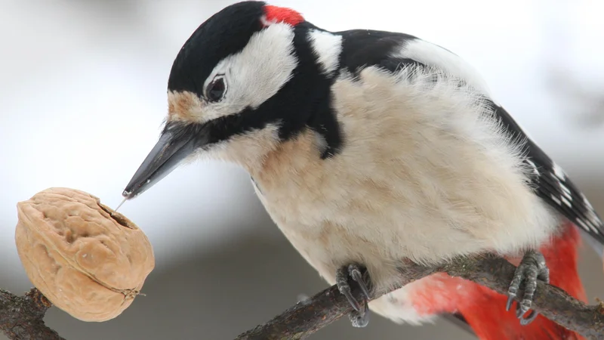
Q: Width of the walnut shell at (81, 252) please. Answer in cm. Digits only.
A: 2.9
